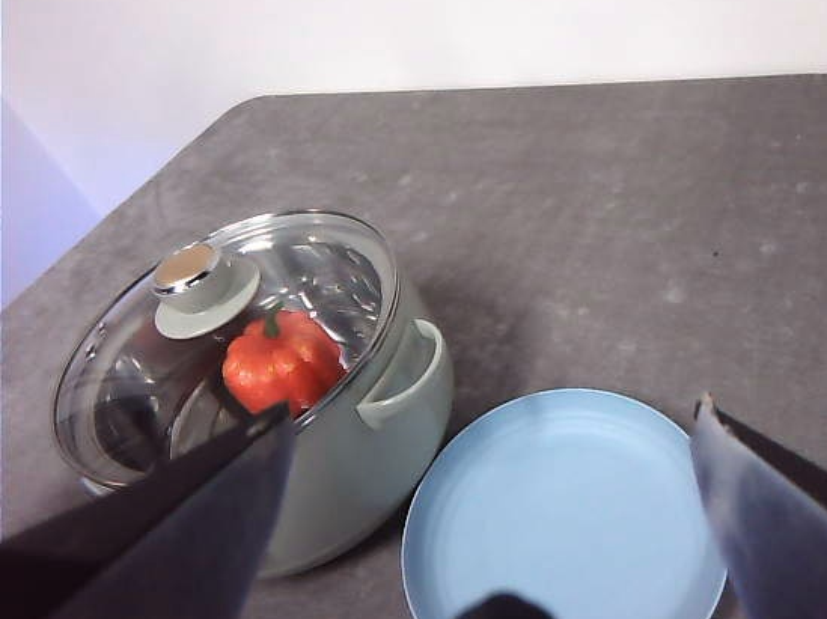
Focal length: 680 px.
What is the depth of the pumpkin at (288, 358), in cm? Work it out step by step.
Actual size ≈ 7.3 cm
Edge pixels: (241, 401), (321, 328)
Size in pixels = √((321 − 241)² + (401 − 328)²) = 108 px
Depth = focal length × actual size / size in pixels = 680 × 7.3 / 108 = 46.0 cm
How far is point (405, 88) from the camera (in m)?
0.945
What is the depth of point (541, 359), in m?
0.537
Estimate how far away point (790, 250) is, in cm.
54.5
